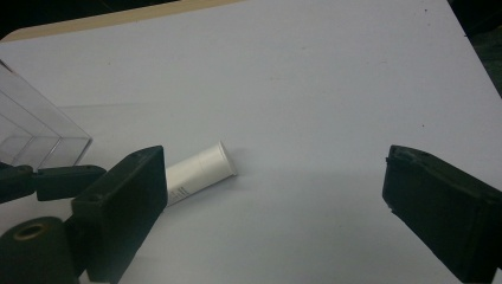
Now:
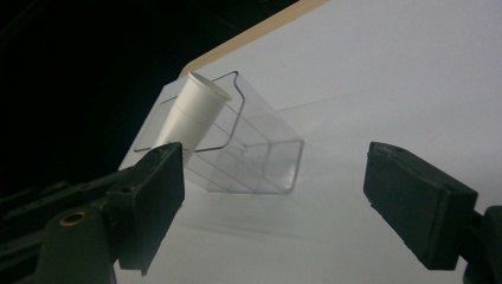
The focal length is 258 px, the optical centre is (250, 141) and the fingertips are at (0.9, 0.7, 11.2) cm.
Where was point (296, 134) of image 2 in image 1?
[84, 132]
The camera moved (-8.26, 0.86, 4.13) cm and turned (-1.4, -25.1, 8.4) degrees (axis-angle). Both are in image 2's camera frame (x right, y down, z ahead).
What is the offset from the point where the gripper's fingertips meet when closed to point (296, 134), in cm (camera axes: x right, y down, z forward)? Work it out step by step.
In image 1: (84, 132)
Lens distortion: small
Without the rotation = (84, 132) rotated by (1.4, 25.1, -8.4) degrees = (215, 141)
Parallax in x = 215 - 296 = -81 px
Pixels from centre = 215 - 250 = -35 px
Depth = (focal length * move right - pixels from centre * move ahead) / parallax = (258 * (-8.26) - (-35) * 4.13) / (-81) = (-2131.08 - (-144.55)) / (-81) = -1986.53 / (-81) = 24.5 cm
Right of the camera = (x - centre x) * depth / focal length = (296 - 250) * 24.5 / 258 = 4.4 cm
Down from the camera = (y - centre y) * depth / focal length = (134 - 141) * 24.5 / 258 = -0.7 cm
Offset = (right, down, depth) - fingertips = (4.4, -0.7, 24.5) - (0.9, 0.7, 11.2) = (3.5, -1.4, 13.3) cm
Between the fingers? no
